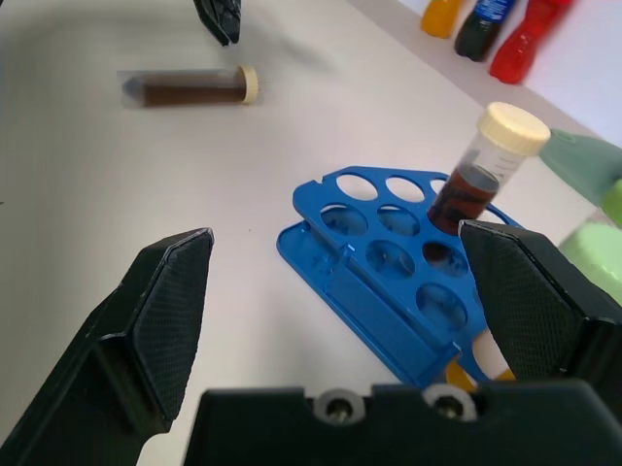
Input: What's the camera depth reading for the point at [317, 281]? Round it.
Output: Approx. 23 centimeters
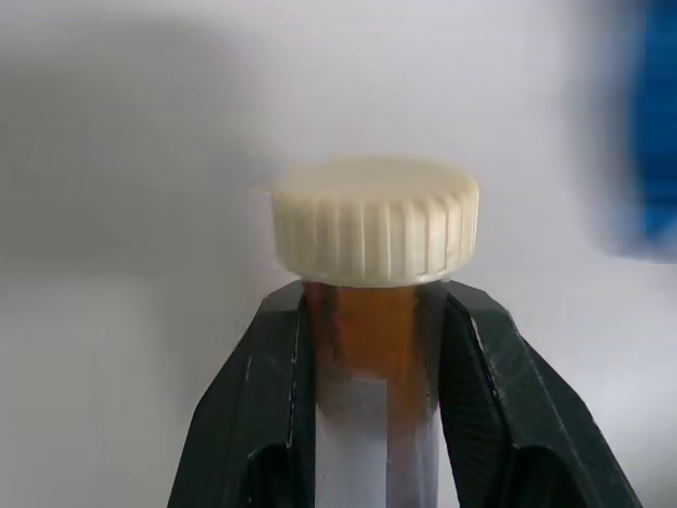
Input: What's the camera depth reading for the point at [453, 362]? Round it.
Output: Approx. 8 centimeters
